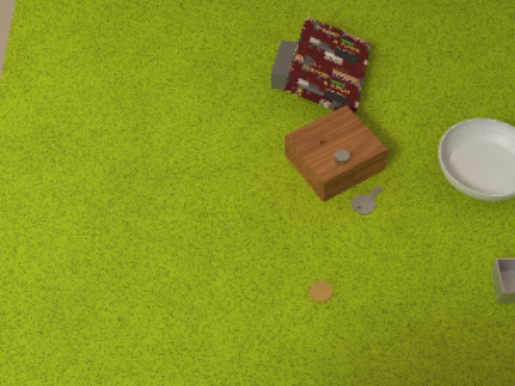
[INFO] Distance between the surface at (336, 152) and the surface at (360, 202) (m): 0.057 m
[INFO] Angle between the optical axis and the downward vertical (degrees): 37 deg
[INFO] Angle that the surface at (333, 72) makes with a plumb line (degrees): 70 deg
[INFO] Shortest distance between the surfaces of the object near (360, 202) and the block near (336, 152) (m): 0.013 m
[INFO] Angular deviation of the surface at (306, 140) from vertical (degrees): 89 deg
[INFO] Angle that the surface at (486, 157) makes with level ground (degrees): 0 deg
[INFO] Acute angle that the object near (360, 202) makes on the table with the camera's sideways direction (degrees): 56 deg
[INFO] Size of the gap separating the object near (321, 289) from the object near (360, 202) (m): 0.087 m
